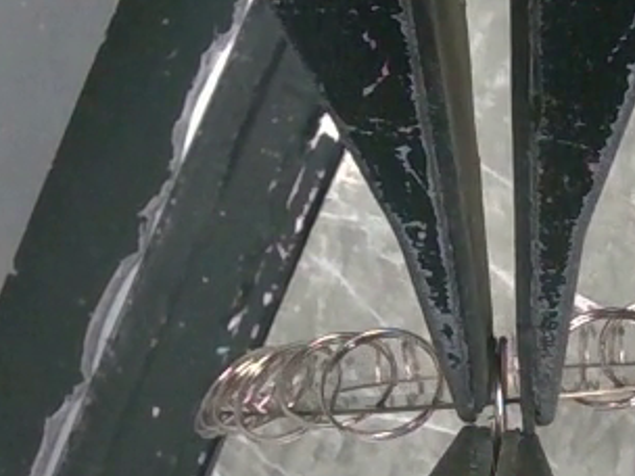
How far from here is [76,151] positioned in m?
0.459

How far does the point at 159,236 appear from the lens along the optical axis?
17.66 inches

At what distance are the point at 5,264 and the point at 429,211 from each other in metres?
0.380

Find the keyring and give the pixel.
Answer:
(633,355)

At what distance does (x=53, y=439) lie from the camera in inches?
17.71

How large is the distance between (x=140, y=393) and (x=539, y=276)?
1.154 ft

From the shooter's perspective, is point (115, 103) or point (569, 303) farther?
point (115, 103)

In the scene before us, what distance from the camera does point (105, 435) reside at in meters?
0.447

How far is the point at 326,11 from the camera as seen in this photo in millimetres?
100

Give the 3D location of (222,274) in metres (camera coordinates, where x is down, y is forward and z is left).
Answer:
(0.018, 0.443, 0.041)

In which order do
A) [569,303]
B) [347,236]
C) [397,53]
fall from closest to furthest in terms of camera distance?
[397,53], [569,303], [347,236]

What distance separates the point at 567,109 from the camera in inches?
4.00

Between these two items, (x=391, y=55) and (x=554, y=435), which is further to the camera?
(x=554, y=435)

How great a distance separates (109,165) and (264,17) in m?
0.099

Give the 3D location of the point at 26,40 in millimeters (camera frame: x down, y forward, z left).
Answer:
(-89, 470, 129)

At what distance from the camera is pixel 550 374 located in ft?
0.427

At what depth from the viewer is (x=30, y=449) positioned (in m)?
0.451

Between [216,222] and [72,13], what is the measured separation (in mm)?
117
